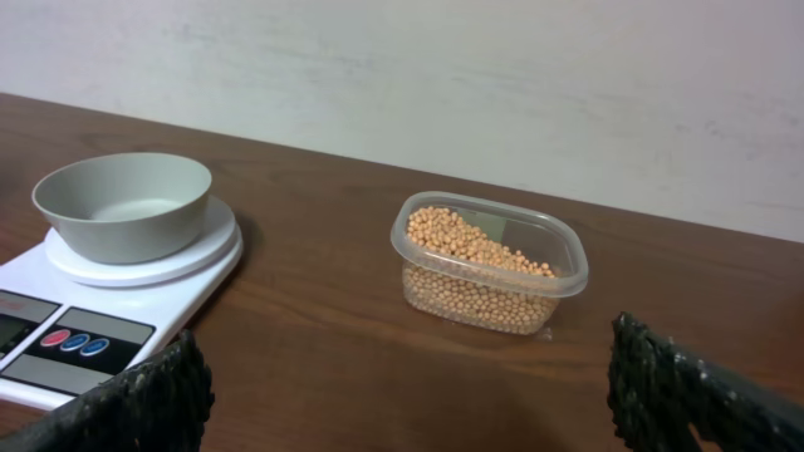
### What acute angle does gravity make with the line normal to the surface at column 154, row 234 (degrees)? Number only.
79

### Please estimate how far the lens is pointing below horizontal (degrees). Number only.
31

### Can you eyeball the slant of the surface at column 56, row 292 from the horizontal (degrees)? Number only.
5

